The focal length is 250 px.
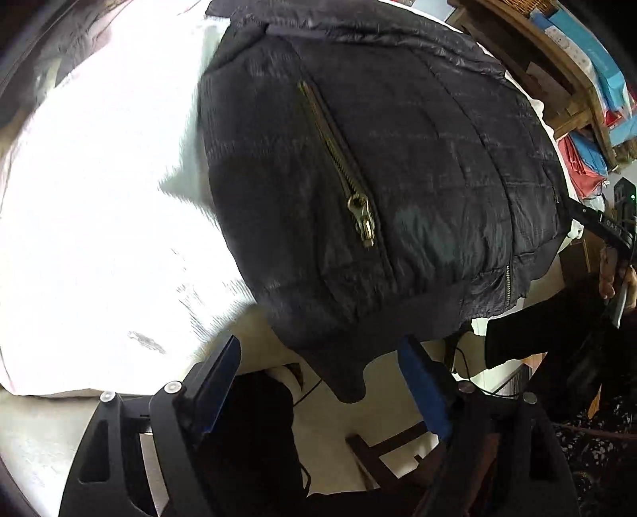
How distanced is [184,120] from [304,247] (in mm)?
161

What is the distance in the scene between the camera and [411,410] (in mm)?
795

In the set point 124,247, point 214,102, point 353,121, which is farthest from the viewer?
point 353,121

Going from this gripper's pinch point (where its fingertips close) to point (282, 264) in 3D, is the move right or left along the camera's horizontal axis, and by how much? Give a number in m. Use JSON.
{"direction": "left", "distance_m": 0.026}

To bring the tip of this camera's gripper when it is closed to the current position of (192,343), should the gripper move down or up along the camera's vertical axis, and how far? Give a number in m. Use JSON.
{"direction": "down", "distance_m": 0.023}

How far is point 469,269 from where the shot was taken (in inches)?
9.71

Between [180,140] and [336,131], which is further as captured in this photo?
[336,131]

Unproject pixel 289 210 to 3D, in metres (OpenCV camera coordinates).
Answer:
(-0.022, -0.051, 0.192)

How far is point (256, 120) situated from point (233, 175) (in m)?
0.060

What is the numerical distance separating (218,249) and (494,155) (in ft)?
1.302

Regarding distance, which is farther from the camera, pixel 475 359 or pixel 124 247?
pixel 475 359

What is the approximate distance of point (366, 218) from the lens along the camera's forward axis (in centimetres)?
20.1

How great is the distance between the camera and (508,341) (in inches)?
29.55

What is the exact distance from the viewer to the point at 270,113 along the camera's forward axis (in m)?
0.189

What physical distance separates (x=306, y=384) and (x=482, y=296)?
62.3 centimetres

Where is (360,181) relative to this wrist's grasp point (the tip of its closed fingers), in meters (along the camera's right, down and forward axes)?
(0.039, -0.117, 0.074)

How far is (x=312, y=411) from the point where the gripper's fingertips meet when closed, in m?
0.734

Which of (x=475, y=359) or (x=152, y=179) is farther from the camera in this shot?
(x=475, y=359)

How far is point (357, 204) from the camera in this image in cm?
20.1

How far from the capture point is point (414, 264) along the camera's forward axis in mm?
217

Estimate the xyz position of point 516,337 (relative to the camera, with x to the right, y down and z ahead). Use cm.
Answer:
(80.3, 25.6, 71.3)

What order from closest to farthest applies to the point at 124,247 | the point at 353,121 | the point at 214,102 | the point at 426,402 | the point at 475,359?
the point at 426,402 → the point at 124,247 → the point at 214,102 → the point at 353,121 → the point at 475,359

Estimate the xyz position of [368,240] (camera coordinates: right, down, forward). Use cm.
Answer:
(4.3, -2.8, 20.3)

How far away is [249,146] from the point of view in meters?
0.184

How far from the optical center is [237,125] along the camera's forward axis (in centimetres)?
18.0

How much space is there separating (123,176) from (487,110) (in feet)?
1.645

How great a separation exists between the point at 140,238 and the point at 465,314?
1.308ft
